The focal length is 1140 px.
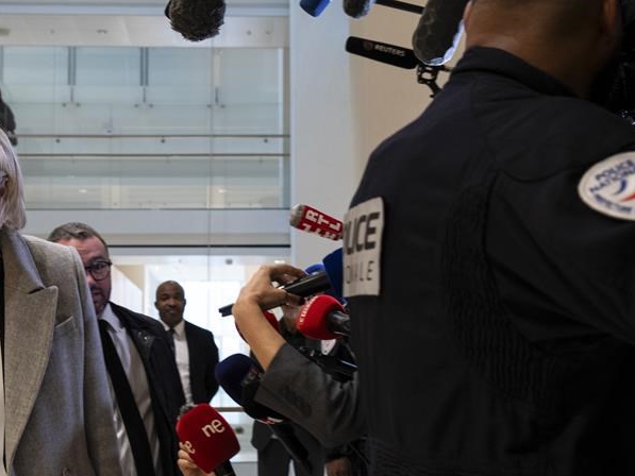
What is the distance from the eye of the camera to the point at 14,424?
2.11 m

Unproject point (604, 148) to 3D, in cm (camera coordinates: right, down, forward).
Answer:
(26, -8, 104)

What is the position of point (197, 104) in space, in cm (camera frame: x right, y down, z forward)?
(-144, -160, 1360)

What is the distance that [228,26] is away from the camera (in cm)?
1353

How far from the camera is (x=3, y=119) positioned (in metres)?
12.4

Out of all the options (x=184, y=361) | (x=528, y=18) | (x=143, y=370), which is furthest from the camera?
(x=184, y=361)

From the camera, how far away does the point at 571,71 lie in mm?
1240

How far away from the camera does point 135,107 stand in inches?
540

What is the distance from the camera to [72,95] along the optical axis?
544 inches

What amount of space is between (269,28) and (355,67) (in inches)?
252

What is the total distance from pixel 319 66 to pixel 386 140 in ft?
29.8

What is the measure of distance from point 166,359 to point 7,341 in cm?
147

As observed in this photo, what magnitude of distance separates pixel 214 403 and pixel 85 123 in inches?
210

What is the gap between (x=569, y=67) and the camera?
4.06ft

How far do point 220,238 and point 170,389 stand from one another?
9.37 meters

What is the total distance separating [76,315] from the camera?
2353 millimetres

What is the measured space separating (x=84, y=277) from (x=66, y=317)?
0.14m

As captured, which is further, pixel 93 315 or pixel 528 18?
pixel 93 315

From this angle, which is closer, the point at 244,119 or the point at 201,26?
the point at 201,26

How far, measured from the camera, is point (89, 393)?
2366mm

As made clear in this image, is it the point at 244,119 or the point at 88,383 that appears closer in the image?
the point at 88,383

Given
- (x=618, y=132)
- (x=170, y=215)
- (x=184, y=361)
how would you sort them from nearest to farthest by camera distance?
(x=618, y=132), (x=184, y=361), (x=170, y=215)

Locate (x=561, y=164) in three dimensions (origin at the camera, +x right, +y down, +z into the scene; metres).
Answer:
(0.22, -0.07, 1.04)
